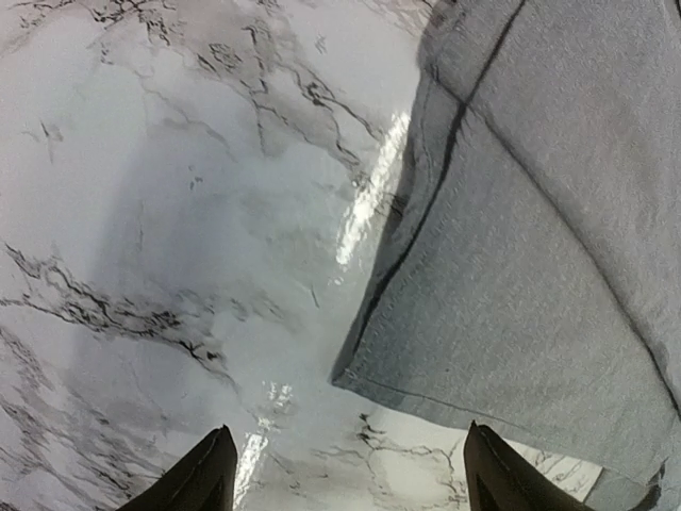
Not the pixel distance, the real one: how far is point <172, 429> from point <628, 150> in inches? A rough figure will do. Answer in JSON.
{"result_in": 10}
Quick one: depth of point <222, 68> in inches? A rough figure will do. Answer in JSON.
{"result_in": 4}
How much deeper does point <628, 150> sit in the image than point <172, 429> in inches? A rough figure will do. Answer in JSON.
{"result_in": 1}
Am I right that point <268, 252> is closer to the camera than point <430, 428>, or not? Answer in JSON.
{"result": true}
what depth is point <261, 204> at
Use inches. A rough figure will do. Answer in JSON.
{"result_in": 5}
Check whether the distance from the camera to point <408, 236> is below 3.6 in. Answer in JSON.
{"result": false}
